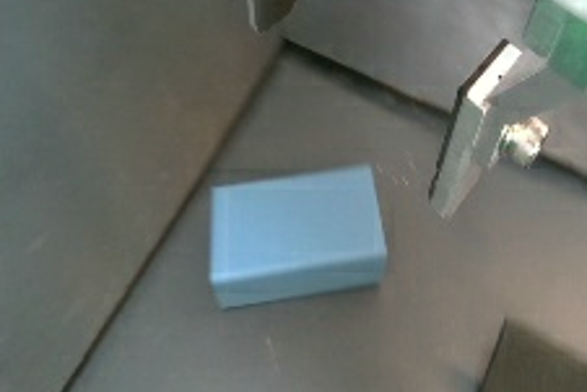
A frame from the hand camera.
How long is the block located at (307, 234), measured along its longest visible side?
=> 3.9 inches
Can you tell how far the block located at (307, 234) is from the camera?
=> 9.4 inches
